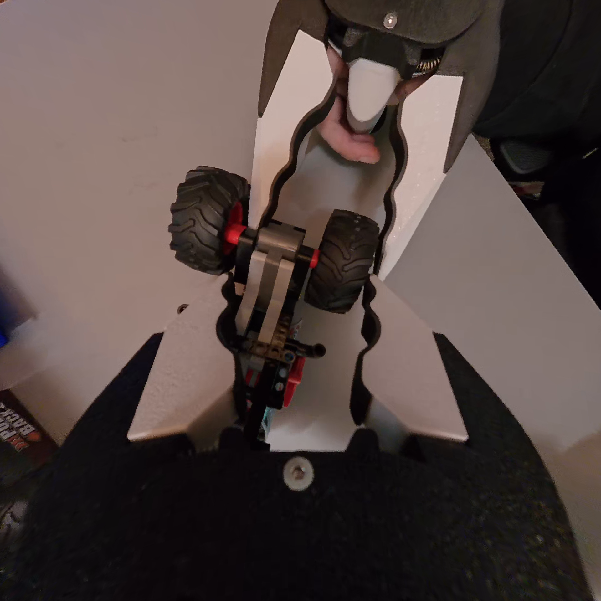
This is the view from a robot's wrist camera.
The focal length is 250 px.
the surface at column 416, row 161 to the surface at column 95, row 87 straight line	26.7 cm.
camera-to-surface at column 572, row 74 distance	20.6 cm.
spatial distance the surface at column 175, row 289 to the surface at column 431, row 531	21.4 cm.
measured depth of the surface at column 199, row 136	21.6 cm.
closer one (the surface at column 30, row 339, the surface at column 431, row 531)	The surface at column 431, row 531.
